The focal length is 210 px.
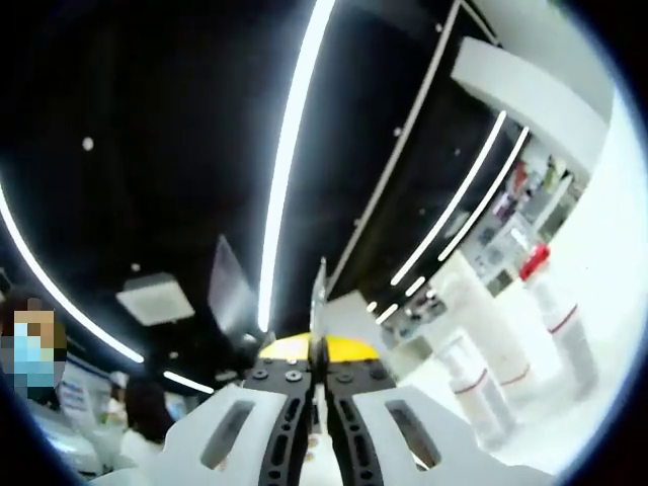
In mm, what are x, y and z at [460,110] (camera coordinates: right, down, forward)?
(2243, -2123, 2424)

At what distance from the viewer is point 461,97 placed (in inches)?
87.25

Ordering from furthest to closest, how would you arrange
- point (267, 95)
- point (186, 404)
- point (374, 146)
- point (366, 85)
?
1. point (186, 404)
2. point (374, 146)
3. point (366, 85)
4. point (267, 95)

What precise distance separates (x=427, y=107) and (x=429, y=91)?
0.251 metres

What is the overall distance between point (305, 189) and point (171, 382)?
5845 mm

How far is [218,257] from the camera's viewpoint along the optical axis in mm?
983

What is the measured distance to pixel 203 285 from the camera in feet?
9.535

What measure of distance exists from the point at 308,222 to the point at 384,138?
5.180 feet

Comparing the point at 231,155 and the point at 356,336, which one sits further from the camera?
the point at 356,336

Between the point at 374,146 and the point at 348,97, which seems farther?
the point at 374,146

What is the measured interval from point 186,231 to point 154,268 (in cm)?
82.2

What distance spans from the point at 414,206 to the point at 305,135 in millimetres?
2560

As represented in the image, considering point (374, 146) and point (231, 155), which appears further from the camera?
point (374, 146)

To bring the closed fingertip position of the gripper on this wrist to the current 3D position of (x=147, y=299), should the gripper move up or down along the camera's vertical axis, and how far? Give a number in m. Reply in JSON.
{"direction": "down", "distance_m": 0.705}

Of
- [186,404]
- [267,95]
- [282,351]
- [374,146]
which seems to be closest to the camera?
[282,351]

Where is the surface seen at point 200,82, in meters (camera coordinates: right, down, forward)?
(-1.043, -1.403, 1.268)

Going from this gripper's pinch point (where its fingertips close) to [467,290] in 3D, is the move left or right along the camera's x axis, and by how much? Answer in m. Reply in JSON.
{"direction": "right", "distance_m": 0.131}

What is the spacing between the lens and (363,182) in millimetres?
2943

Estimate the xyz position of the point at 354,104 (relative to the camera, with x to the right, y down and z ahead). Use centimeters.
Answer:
(38.5, -154.7, 203.1)

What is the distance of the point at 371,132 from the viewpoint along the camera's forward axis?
237.6 cm

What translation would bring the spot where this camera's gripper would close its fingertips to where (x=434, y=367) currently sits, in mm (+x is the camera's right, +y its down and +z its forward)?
(345, 331, 392)

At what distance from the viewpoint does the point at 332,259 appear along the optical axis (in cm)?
393.6

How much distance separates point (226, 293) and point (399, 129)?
2.583m

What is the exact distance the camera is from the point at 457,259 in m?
0.180

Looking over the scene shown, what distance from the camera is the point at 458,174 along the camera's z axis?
357.5cm

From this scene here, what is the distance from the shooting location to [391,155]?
8.719 ft

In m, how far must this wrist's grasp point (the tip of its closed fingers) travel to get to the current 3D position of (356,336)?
4.613
